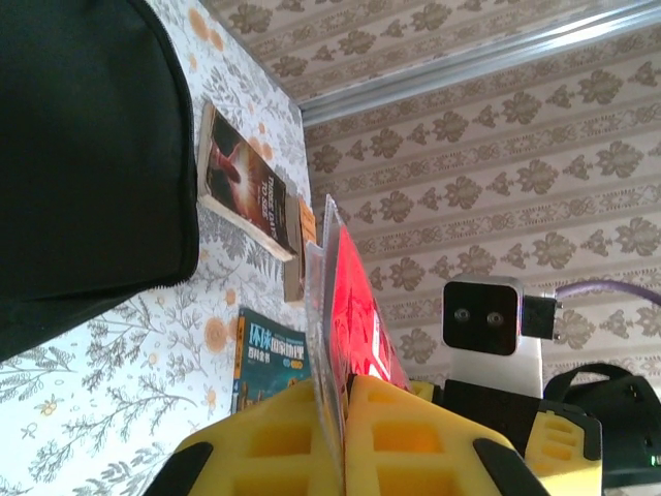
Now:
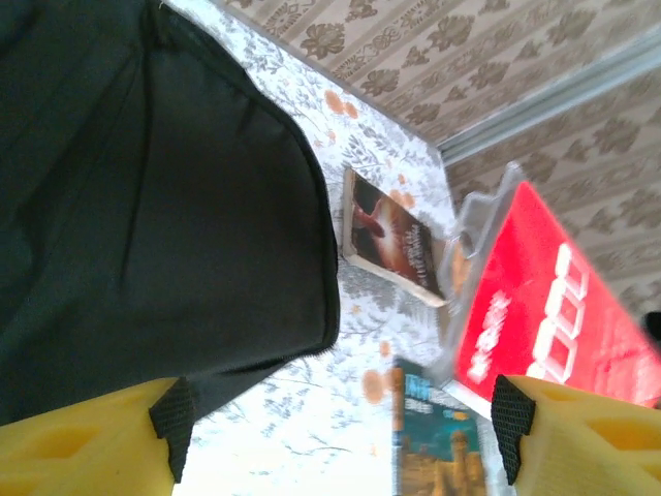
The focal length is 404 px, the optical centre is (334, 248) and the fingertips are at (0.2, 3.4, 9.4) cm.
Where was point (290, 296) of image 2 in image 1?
[142, 219]
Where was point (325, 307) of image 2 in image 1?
[182, 235]
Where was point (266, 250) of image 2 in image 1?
[114, 164]
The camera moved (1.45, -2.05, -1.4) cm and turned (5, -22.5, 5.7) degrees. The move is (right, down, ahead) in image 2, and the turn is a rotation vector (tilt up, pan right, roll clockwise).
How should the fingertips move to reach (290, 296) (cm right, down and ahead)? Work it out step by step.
Same point in image 1: (142, 219)
Lens distortion: small
Corrected for the turn = (142, 219) rotated by (-5, 22.5, -5.7) degrees = (313, 266)
Shift in y = 266 - 296 = -30 px
Pixels from centre = 266 - 248 = 18 px
Depth = (focal length * move down - pixels from centre * move ahead) / shift = (404 * (-2.05) - 18 * (-1.4)) / (-30) = (-828.2 - (-25.2)) / (-30) = -803 / (-30) = 26.8 cm
Right of the camera = (x - centre x) * depth / focal length = (290 - 334) * 26.8 / 404 = -2.9 cm
Down from the camera = (y - centre y) * depth / focal length = (296 - 248) * 26.8 / 404 = 3.2 cm
Offset = (right, down, depth) - fingertips = (-2.9, 3.2, 26.8) - (0.2, 3.4, 9.4) = (-3.1, -0.2, 17.4) cm
Would the fingertips close on that exact spot? no
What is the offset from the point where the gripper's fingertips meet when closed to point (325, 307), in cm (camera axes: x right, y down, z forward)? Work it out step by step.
Same point in image 1: (182, 235)
Lens distortion: small
Corrected for the turn = (182, 235) rotated by (-5, 22.5, -5.7) degrees = (348, 277)
Shift in y = 277 - 307 = -30 px
Pixels from centre = 277 - 248 = 29 px
Depth = (focal length * move down - pixels from centre * move ahead) / shift = (404 * (-2.05) - 29 * (-1.4)) / (-30) = (-828.2 - (-40.6)) / (-30) = -787.6 / (-30) = 26.3 cm
Right of the camera = (x - centre x) * depth / focal length = (325 - 334) * 26.3 / 404 = -0.6 cm
Down from the camera = (y - centre y) * depth / focal length = (307 - 248) * 26.3 / 404 = 3.8 cm
Offset = (right, down, depth) - fingertips = (-0.6, 3.8, 26.3) - (0.2, 3.4, 9.4) = (-0.8, 0.4, 16.9) cm
Would the fingertips close on that exact spot? no
